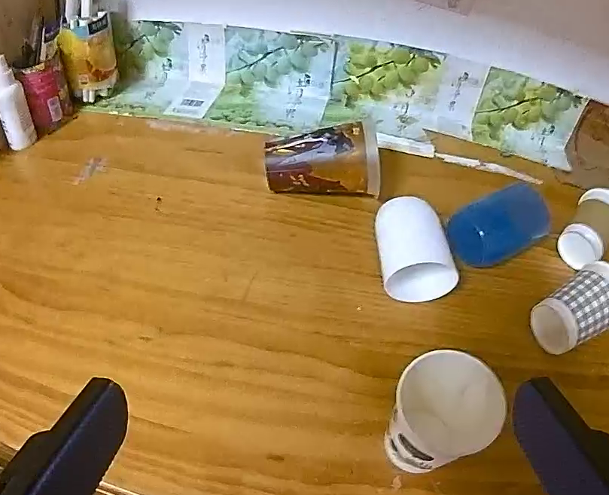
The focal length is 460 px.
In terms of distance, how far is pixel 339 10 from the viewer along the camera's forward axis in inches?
21.20

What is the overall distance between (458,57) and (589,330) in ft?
1.26

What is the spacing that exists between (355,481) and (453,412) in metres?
0.10

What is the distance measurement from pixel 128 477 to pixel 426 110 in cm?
57.5

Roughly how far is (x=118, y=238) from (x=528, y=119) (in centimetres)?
55.8

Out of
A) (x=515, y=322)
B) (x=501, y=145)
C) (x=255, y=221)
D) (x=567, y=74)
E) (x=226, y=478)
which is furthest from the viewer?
(x=501, y=145)

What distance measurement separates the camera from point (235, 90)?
0.64 m

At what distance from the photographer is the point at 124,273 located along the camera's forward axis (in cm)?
41.3

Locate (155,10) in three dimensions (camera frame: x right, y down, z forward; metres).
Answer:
(-0.213, -0.335, 0.572)

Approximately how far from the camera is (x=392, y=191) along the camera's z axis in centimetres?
51.4

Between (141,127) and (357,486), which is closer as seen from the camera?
(357,486)

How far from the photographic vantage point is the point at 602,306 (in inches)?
13.87

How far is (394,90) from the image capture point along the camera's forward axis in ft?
2.00

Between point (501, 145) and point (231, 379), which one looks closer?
point (231, 379)

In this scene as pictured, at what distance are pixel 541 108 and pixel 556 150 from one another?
0.07 m

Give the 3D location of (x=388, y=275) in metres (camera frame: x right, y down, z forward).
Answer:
(0.071, 0.024, 0.388)

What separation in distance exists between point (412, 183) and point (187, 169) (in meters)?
0.26

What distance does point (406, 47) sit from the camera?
558mm

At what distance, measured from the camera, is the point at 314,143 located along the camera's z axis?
45.4cm

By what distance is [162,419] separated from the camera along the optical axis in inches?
12.79

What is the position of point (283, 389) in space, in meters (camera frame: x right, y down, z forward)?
(-0.017, 0.111, 0.351)

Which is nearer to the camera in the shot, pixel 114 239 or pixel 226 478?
pixel 226 478

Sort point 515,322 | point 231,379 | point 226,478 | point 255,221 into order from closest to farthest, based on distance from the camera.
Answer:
point 226,478
point 231,379
point 515,322
point 255,221
